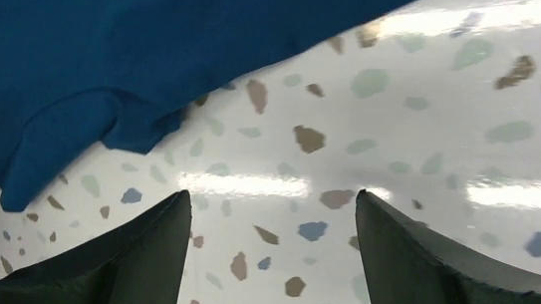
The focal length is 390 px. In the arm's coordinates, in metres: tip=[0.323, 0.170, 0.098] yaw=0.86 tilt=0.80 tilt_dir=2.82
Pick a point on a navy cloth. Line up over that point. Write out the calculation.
Navy cloth: pixel (83, 51)
Going straight down, the gripper lands at: (326, 164)
Error right in the picture: about -0.156 m
Error up in the picture: about 0.068 m
Picture right, in the arm's axes = (cos(yaw), sin(yaw)) = (cos(0.86), sin(0.86)) = (0.652, 0.758)
Picture up, in the arm's axes = (-sin(yaw), cos(yaw)) = (-0.758, 0.652)
Move = error right * picture right + error up * picture up = -0.156 * (0.652, 0.758) + 0.068 * (-0.758, 0.652) = (-0.153, -0.074) m
Target = tip + move = (0.323, 0.170) + (-0.153, -0.074) = (0.170, 0.096) m
Length of the move = sqrt((-0.153)^2 + (-0.074)^2) = 0.170 m
Already lined up (within 0.02 m)? 0.170 >= 0.02, so no
